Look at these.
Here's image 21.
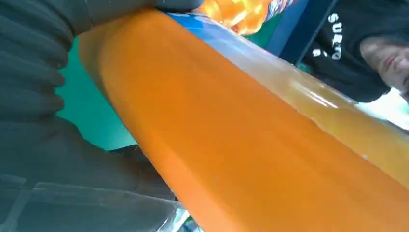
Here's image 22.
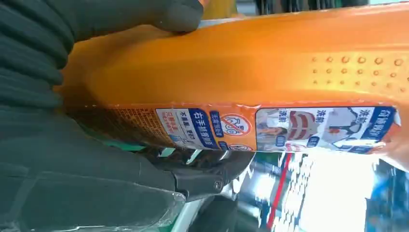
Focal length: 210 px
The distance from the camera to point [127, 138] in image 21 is 45.5 centimeters.
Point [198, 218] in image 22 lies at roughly 81.1 centimeters from the camera.
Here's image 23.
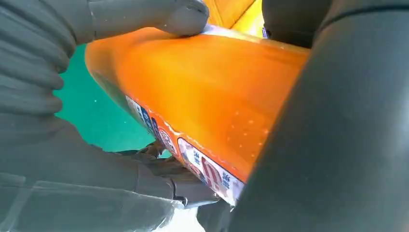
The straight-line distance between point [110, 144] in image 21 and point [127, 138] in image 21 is 3.9 centimeters.
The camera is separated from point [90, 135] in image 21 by 37.1 centimeters.
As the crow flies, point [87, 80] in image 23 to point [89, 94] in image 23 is 2.2 centimeters.
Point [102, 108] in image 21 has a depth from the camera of 36.0 centimeters.
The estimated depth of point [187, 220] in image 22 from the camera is 76.8 centimeters.
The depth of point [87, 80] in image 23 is 29.1 centimeters.
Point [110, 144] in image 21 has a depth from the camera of 42.5 centimeters.
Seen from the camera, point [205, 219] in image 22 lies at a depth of 80.2 centimeters.
